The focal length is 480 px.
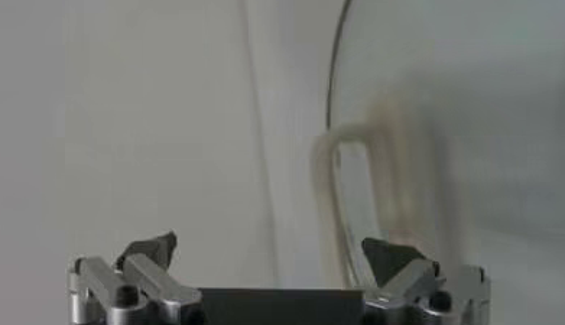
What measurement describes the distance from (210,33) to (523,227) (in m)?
0.449

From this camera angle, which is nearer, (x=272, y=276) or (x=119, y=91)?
(x=119, y=91)

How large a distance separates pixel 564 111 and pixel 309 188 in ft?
0.944

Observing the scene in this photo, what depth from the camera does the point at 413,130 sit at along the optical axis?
0.918ft

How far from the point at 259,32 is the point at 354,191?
25.8 centimetres

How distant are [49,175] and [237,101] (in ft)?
0.798

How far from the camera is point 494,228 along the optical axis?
0.773 feet

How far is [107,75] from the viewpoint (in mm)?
555

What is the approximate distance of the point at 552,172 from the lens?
19.8 cm

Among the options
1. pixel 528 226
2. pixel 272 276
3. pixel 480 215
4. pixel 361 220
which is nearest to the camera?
pixel 528 226

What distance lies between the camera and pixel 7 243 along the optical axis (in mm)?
551

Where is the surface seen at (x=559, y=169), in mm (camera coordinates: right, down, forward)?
(109, 2, 195)

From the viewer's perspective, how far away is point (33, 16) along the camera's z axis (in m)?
0.527

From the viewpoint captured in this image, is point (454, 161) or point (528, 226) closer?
point (528, 226)

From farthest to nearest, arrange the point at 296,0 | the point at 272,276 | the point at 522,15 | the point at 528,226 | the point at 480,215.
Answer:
the point at 272,276
the point at 296,0
the point at 480,215
the point at 528,226
the point at 522,15

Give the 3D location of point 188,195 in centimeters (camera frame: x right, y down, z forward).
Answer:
(-11.8, 4.1, 59.3)

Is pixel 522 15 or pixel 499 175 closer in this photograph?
pixel 522 15

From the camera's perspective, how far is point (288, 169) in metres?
0.518

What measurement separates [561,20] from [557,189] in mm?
67

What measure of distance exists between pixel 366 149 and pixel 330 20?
0.343ft

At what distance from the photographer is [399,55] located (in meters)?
0.275

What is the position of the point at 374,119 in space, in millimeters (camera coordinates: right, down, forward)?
(61, -29, 318)

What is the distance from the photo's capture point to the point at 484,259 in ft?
0.810
